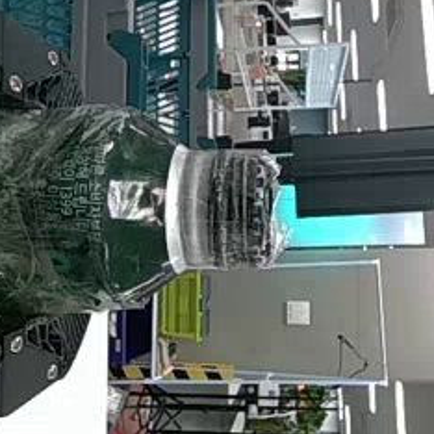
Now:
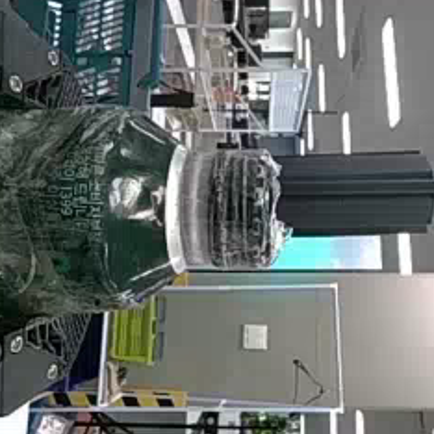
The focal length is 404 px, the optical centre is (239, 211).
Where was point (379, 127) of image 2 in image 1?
[417, 94]
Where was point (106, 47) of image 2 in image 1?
[164, 50]
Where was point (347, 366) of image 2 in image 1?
[391, 340]
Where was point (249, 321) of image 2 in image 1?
[292, 298]
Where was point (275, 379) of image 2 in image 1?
[319, 353]
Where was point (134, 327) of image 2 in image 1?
[181, 305]
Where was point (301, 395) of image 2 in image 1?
[345, 369]
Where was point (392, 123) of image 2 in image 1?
[431, 89]
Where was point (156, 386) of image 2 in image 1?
[205, 360]
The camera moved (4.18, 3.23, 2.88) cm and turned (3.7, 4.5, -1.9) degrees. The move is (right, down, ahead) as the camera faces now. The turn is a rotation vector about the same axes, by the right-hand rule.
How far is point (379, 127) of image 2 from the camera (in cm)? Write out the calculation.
Same point in image 1: (417, 94)
Lens distortion: small
Without the rotation = (417, 94) rotated by (-3.7, -4.5, 1.9) degrees = (381, 130)
Shift in y = 130 − 127 = 3 px, too small to triangulate
Estimated depth ≈ 489.5 cm
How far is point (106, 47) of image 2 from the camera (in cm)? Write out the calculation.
Same point in image 1: (164, 50)
Lens distortion: small
Without the rotation = (164, 50) rotated by (-3.7, -4.5, 1.9) degrees = (138, 74)
Shift in x = 138 − 106 = 32 px
Pixels from centre = 138 − 239 = -101 px
Depth = (focal length × move right − pixels from centre × move ahead) ÷ shift = (404 × 4.18 − (-101) × 2.88) ÷ 32 = (1688.72 − (-290.88)) ÷ 32 = 1979.6 ÷ 32 = 61.9 cm
